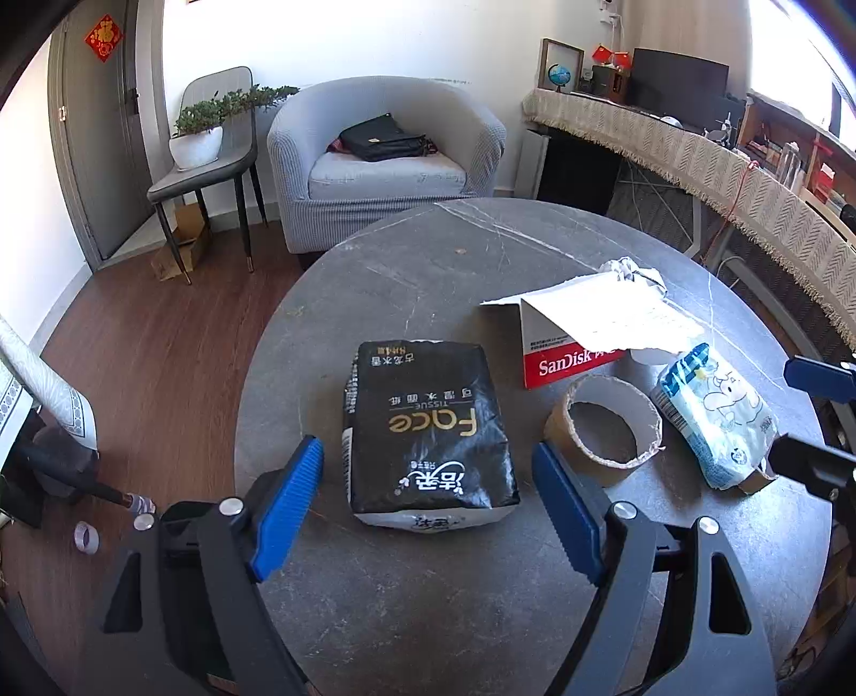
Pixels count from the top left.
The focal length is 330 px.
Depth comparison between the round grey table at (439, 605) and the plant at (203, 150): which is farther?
The plant.

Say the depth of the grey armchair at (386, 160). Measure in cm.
Approximately 93.7 centimetres.

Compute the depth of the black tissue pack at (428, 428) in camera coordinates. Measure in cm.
Approximately 10.9 centimetres.

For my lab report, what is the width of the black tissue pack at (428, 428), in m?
Approximately 0.057 metres.

